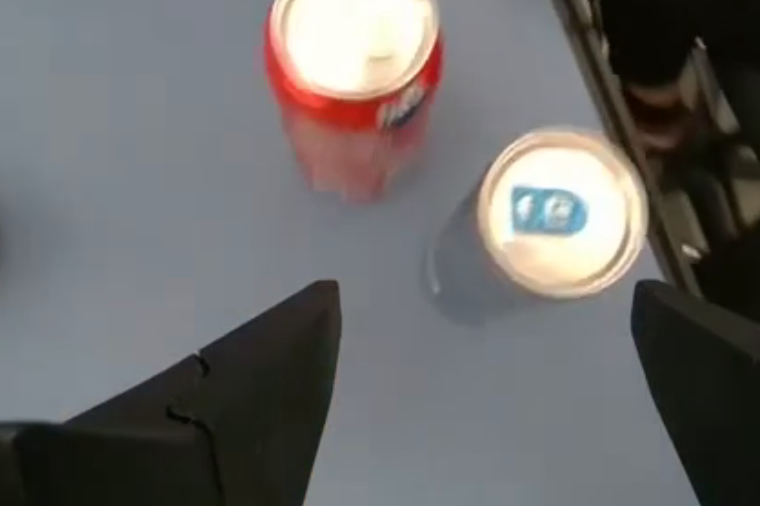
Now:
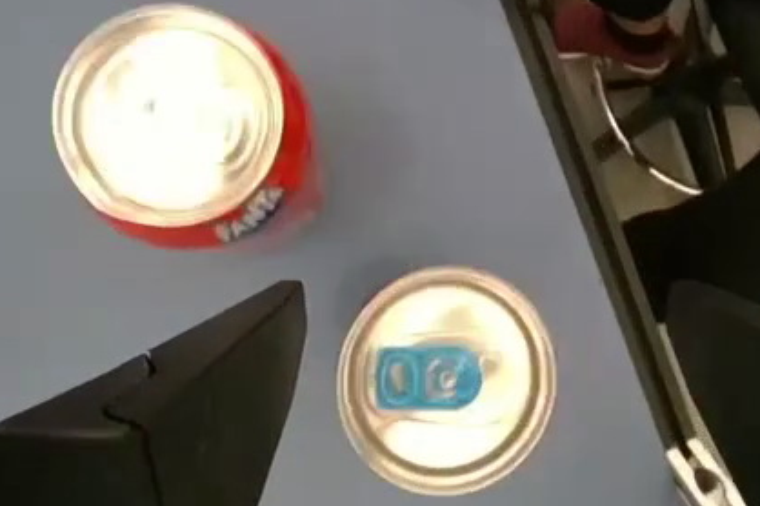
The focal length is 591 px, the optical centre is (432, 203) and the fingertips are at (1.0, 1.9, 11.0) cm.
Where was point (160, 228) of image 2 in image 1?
[334, 99]
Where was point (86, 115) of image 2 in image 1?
[294, 6]
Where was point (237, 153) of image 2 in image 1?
[394, 54]
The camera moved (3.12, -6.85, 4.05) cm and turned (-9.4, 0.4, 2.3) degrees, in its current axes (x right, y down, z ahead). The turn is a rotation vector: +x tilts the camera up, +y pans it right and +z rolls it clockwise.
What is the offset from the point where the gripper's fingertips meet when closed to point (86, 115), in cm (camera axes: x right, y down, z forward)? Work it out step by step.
In image 1: (294, 6)
Lens distortion: small
Without the rotation = (294, 6) rotated by (9.4, -0.4, -2.3) degrees = (269, -103)
Shift in y = -103 − 115 = -218 px
Pixels from centre = -103 − 203 = -306 px
Depth = (focal length × move down − pixels from centre × move ahead) / shift = (591 × (-6.85) − (-306) × 4.05) / (-218) = (-4048.35 − (-1239.3)) / (-218) = -2809.05 / (-218) = 12.9 cm
Right of the camera = (x − centre x) × depth / focal length = (86 − 432) × 12.9 / 591 = -7.6 cm
Down from the camera = (y − centre y) × depth / focal length = (115 − 203) × 12.9 / 591 = -1.9 cm
Offset = (right, down, depth) − fingertips = (-7.6, -1.9, 12.9) − (1.0, 1.9, 11.0) = (-8.6, -3.8, 1.9) cm
If I closed now, would that point be between the fingertips? no
